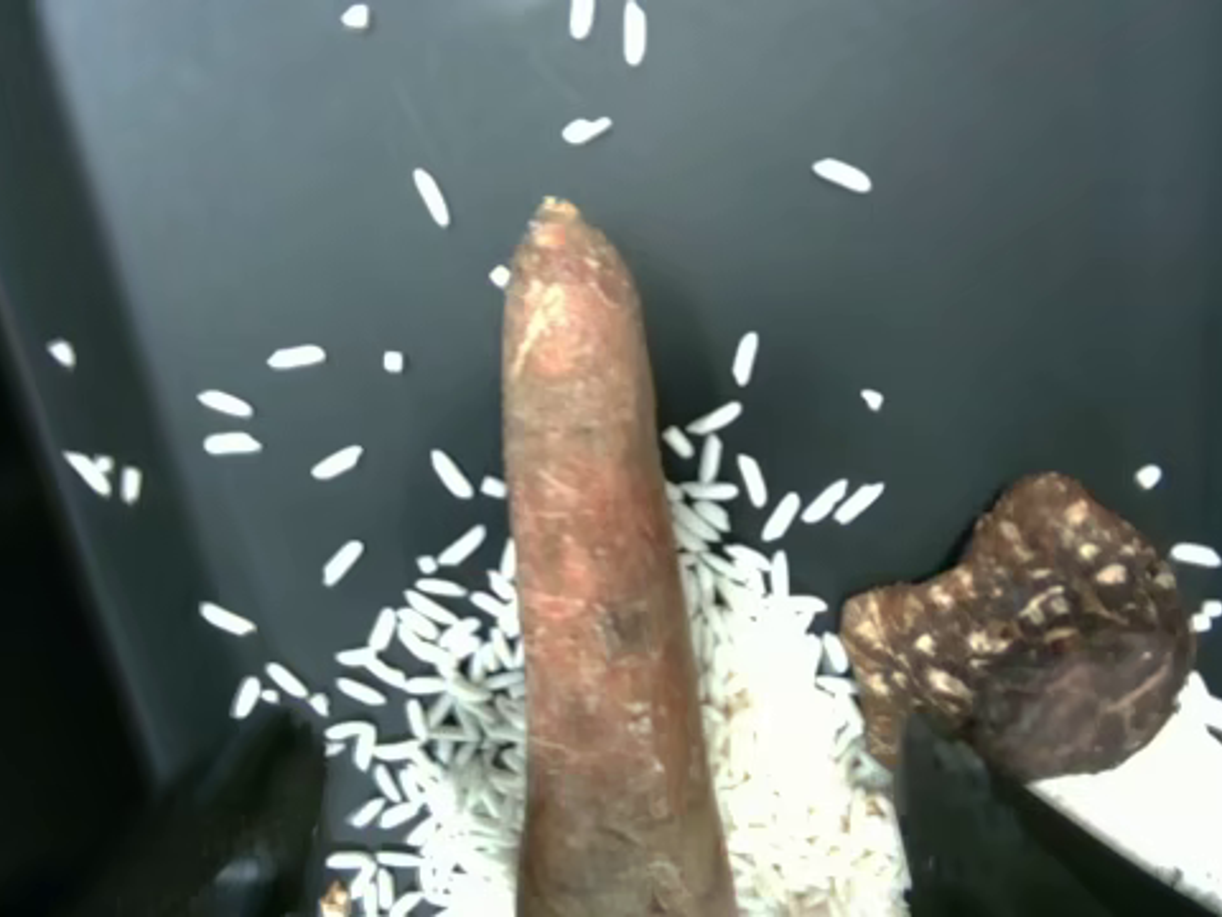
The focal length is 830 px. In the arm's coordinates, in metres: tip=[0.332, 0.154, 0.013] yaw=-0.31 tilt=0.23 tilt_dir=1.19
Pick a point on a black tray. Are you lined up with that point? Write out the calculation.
Black tray: at (1067, 284)
Spot straight below the gripper: (598, 753)
Gap right in the image ~ 0.059 m
Gap up in the image ~ 0.054 m
Image right, in the arm's axes = (cos(yaw), sin(yaw)) = (cos(-0.31), sin(-0.31)) = (0.952, -0.305)
Image up, in the arm's axes = (-sin(yaw), cos(yaw)) = (0.305, 0.952)
Move = gap right * image right + gap up * image up = 0.059 * (0.952, -0.305) + 0.054 * (0.305, 0.952) = (0.073, 0.033) m
New position = tip + move = (0.332, 0.154) + (0.073, 0.033) = (0.405, 0.187) m
Distance to move = sqrt(0.073**2 + 0.033**2) = 0.080 m
Lined up (within 0.02 m)? 0.080 >= 0.02, so no
